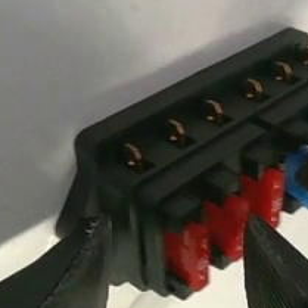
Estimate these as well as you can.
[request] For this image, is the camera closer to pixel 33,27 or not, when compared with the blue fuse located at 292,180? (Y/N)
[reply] Y.
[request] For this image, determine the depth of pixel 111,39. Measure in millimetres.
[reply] Around 146 millimetres.
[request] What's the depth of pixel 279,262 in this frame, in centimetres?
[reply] Around 10.9 centimetres.
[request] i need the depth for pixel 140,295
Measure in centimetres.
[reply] Around 19.8 centimetres.
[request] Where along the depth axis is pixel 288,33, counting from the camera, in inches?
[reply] Around 7.5 inches.
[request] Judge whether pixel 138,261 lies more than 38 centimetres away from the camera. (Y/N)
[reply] N.
